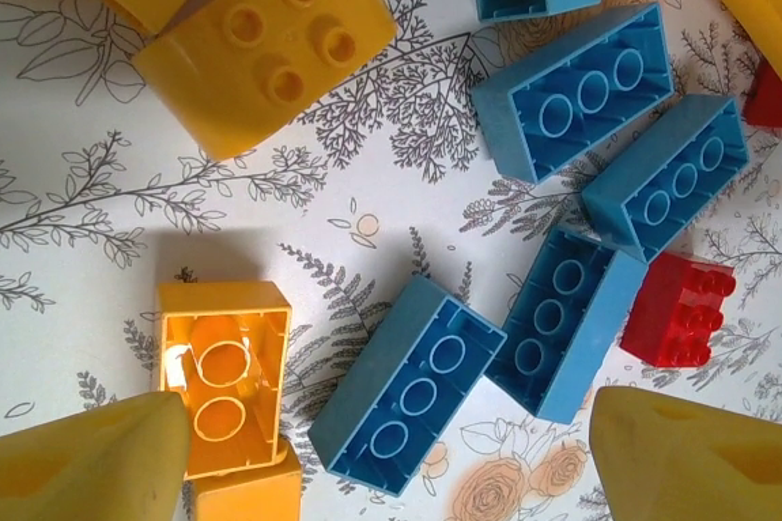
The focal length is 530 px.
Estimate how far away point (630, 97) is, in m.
0.177
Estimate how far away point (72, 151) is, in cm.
12.7
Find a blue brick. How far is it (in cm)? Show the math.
Pixel: (399, 395)
Endpoints: (344, 476), (462, 304)
Size in the image = sqrt((462 - 344)**2 + (476 - 304)**2) = 209 px
Physical size ~ 6.3 cm
Depth = focal length * physical size / size in the image = 530 * 6.3 / 209 = 16.0 cm
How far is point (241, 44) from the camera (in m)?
0.117
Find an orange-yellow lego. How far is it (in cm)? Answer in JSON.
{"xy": [245, 64], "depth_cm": 12.1}
